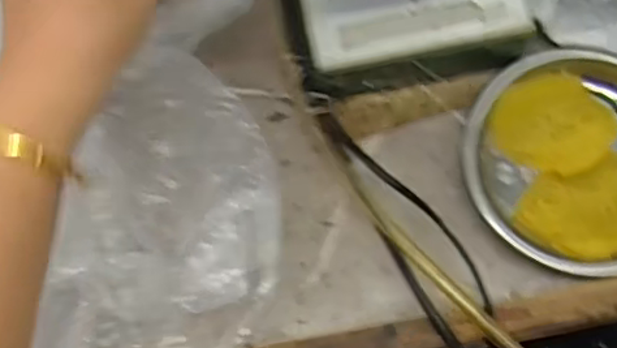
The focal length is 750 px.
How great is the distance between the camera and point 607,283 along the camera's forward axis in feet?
1.284

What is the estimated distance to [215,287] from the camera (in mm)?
375

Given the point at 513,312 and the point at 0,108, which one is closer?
the point at 0,108

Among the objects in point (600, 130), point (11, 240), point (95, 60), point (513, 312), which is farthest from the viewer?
point (600, 130)

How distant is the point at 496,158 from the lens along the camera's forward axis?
1.435 feet

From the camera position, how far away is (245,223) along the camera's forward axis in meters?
0.399

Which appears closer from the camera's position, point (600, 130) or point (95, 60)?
point (95, 60)

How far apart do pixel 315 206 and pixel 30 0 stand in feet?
0.624

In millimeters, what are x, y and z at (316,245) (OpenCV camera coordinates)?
(5, 41, 431)

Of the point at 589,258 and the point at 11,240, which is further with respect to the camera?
the point at 589,258

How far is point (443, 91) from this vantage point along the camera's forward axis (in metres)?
0.449

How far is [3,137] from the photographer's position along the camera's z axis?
0.978 ft

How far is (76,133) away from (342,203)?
16.9cm

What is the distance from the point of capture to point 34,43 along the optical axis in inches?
12.32

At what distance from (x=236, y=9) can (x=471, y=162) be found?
0.177 meters

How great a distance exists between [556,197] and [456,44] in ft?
0.343

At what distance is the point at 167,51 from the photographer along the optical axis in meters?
0.435

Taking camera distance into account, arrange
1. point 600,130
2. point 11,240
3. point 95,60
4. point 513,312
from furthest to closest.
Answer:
point 600,130 → point 513,312 → point 95,60 → point 11,240

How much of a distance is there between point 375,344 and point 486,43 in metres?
0.175

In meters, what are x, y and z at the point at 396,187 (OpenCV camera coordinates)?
(0.049, 0.007, 0.418)

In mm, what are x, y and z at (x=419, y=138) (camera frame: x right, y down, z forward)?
(66, -21, 442)

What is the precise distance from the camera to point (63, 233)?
40.7 cm

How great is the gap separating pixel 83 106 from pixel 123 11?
47 millimetres
